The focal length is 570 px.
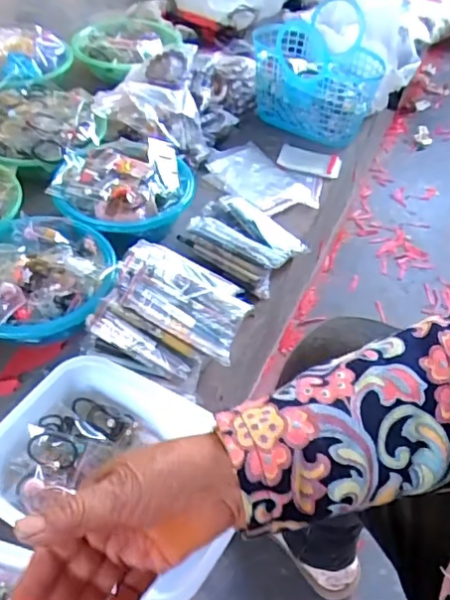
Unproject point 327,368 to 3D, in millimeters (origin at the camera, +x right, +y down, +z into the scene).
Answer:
(69, 46, 379)

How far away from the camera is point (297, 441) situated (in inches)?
12.75

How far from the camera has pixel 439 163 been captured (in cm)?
151.8

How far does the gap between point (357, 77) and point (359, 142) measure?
12.8cm

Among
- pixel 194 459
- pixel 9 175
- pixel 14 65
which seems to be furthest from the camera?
pixel 14 65

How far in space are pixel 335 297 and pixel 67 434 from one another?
0.668 m

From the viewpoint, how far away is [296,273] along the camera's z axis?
3.894 ft

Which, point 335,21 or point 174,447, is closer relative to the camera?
point 174,447

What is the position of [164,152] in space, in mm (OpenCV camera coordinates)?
(-106, -259, 1016)

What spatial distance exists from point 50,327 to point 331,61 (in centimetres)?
79.8

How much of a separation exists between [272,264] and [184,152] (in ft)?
1.101

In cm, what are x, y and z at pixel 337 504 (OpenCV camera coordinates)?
(6.8, 12.4, 33.6)

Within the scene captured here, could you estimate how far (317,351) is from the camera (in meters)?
0.459

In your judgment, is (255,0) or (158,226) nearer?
(158,226)

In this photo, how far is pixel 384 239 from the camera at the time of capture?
1.296 metres

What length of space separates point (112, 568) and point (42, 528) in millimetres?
78

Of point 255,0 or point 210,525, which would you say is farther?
point 255,0

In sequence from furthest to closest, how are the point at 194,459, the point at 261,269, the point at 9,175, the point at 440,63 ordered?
the point at 440,63, the point at 9,175, the point at 261,269, the point at 194,459

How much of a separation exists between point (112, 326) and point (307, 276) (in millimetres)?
572

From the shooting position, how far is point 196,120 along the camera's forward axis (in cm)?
113.2

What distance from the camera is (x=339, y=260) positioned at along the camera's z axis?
124.6cm

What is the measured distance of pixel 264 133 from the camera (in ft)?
4.001

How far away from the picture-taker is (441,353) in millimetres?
355
